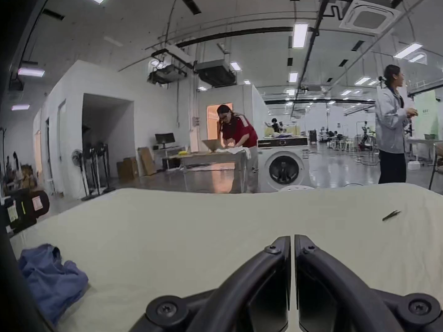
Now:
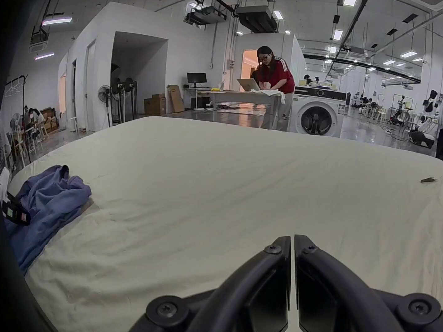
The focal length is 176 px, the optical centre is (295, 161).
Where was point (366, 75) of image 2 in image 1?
[327, 109]
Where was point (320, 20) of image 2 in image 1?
[275, 65]
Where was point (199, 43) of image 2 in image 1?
[164, 102]
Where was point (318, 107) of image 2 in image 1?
[284, 156]
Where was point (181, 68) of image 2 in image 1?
[148, 129]
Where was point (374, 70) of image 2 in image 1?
[333, 103]
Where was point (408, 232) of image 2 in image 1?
[365, 280]
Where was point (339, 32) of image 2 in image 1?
[294, 74]
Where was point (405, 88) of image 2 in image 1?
[367, 113]
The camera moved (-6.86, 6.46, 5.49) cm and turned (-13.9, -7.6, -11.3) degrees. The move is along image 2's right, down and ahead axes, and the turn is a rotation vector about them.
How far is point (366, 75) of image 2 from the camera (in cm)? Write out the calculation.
Same point in image 1: (327, 109)
Lens distortion: too large to triangulate
Estimated depth ≈ 665.4 cm
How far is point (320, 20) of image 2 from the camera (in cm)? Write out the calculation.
Same point in image 1: (275, 65)
Lens distortion: too large to triangulate
Estimated depth ≈ 649.7 cm
